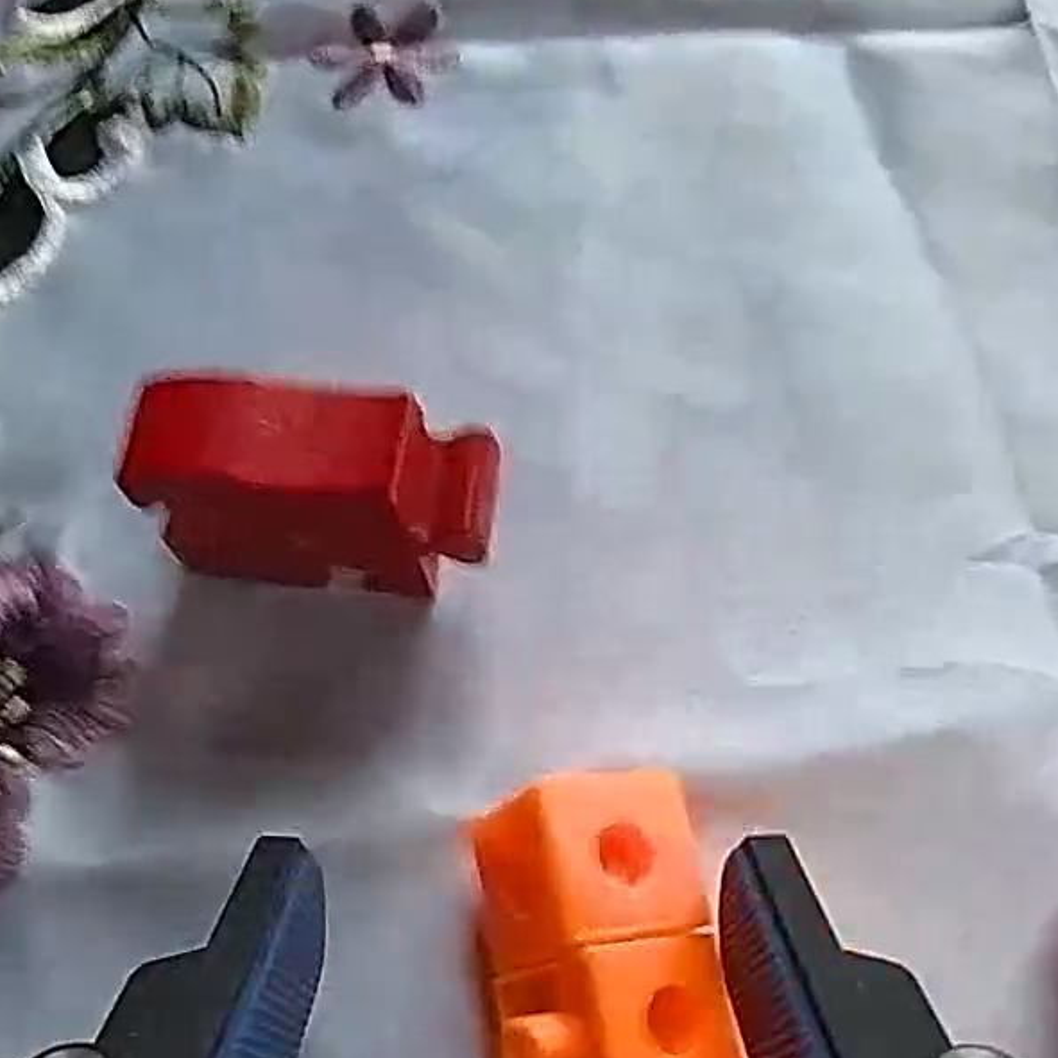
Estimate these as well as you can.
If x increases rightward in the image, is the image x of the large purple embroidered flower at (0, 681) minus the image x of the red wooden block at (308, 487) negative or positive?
Negative.
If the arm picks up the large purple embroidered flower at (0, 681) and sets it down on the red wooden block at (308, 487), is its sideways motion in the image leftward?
No.
